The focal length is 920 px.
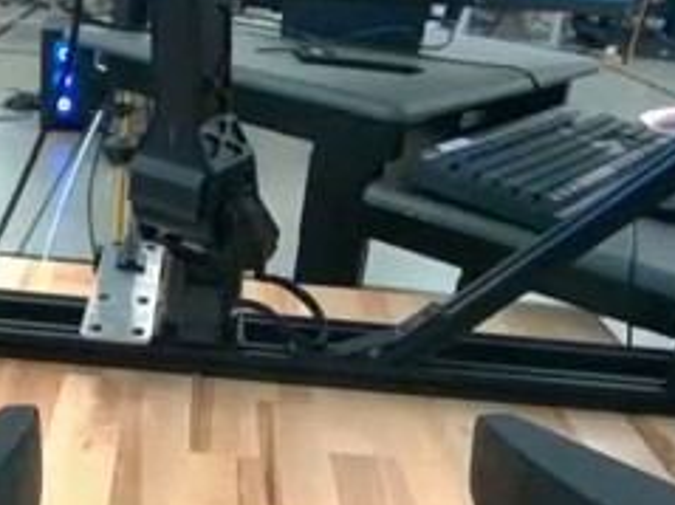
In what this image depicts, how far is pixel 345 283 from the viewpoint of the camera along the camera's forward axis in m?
0.979

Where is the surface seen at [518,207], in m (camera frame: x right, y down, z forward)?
(0.156, -0.039, 0.856)

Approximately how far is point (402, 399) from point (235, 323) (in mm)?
129

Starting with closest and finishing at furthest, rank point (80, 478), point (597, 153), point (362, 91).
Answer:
point (80, 478) → point (362, 91) → point (597, 153)

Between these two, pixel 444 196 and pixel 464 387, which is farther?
pixel 444 196

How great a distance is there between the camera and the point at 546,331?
0.807 meters

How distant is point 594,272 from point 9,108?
4084mm

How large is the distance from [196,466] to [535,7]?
878 millimetres

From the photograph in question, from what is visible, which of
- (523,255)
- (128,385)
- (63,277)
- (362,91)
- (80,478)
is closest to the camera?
(80,478)

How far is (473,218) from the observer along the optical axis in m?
0.878

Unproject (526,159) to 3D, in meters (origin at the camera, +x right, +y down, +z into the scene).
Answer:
(0.184, -0.093, 0.969)

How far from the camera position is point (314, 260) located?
3.243 feet

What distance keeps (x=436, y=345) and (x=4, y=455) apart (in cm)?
59.1

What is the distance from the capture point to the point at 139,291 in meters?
0.687

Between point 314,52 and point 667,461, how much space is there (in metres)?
0.636

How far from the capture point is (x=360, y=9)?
1.169 meters

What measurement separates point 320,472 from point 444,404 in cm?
13.9

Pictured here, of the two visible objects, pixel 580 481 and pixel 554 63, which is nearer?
pixel 580 481

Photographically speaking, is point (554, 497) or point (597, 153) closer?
point (554, 497)

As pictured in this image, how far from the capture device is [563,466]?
0.307ft

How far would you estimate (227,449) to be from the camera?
55.8 cm

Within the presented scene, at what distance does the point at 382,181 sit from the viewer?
931 millimetres

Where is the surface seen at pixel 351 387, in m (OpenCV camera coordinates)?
(0.008, 0.097, 0.660)
